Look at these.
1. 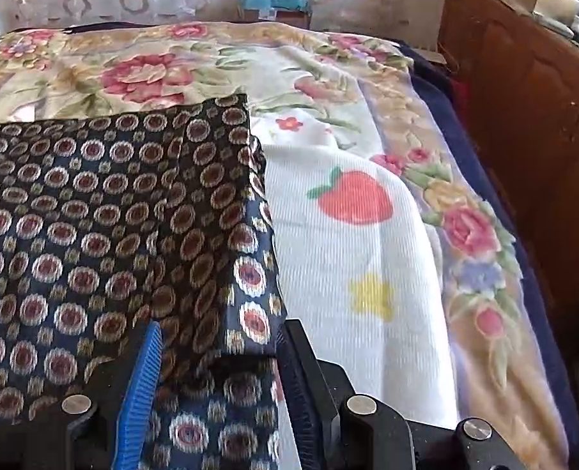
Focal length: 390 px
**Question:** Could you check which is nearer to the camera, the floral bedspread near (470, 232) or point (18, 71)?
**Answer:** The floral bedspread near (470, 232)

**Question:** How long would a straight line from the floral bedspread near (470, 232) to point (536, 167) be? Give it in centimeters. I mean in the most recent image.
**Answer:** Approx. 88 centimeters

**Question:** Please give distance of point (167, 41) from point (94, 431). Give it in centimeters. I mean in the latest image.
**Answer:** Approx. 127 centimeters

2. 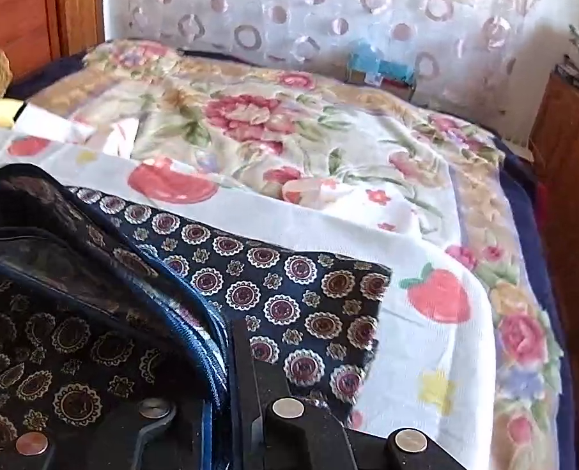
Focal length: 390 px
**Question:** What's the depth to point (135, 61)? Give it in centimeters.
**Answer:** Approx. 116 centimeters

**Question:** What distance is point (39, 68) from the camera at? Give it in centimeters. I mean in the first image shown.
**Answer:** Approx. 96 centimeters

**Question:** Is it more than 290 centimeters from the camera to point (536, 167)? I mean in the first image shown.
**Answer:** No

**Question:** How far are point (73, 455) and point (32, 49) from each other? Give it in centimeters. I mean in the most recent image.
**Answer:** Approx. 134 centimeters

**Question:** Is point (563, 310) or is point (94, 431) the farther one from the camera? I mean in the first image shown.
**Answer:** Point (563, 310)

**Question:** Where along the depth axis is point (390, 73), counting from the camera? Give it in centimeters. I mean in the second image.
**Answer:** Approx. 169 centimeters

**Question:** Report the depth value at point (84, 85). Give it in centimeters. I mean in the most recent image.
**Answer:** Approx. 97 centimeters

